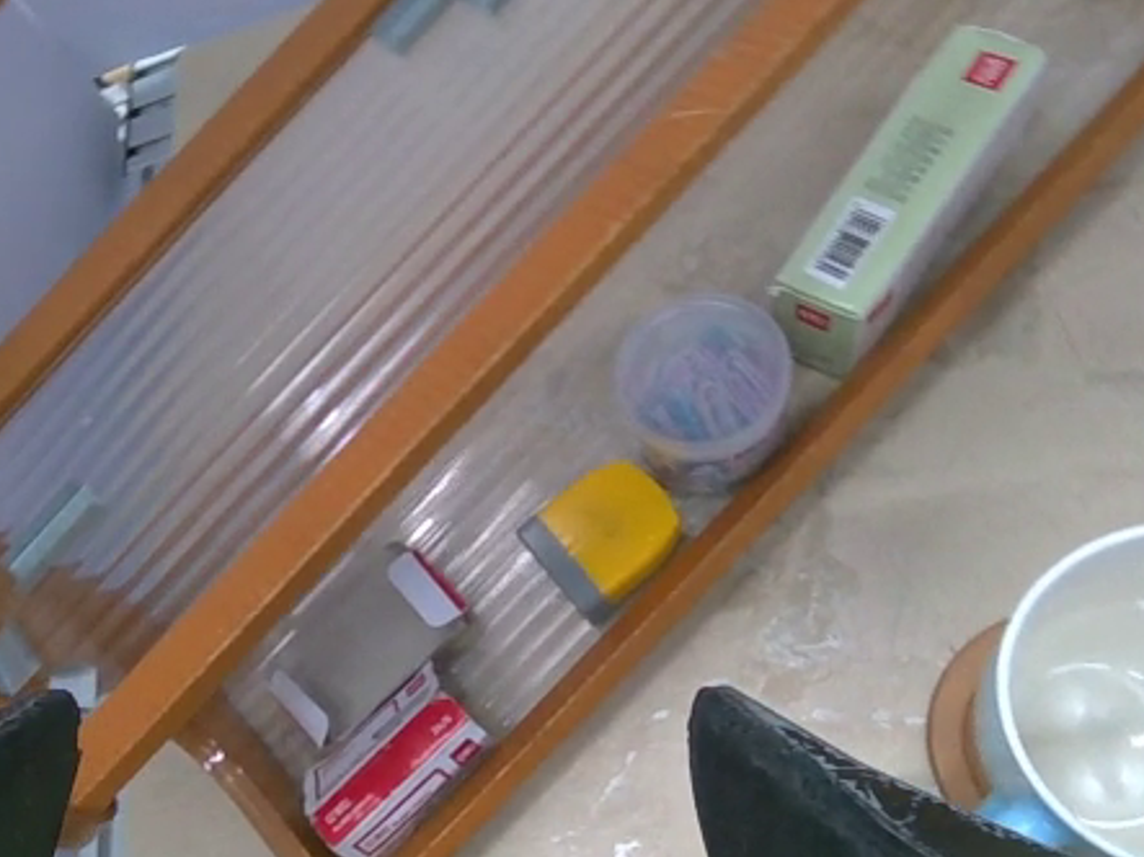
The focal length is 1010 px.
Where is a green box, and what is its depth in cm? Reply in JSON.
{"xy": [845, 285], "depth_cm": 33.6}
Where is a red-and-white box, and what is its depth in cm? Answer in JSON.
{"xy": [380, 778], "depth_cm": 35.7}
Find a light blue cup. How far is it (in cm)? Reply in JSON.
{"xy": [1114, 687], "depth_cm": 30.9}
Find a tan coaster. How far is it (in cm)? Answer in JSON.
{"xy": [954, 757], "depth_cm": 32.6}
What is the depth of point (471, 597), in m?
0.41
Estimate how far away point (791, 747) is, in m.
0.11
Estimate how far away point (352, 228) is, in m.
0.29
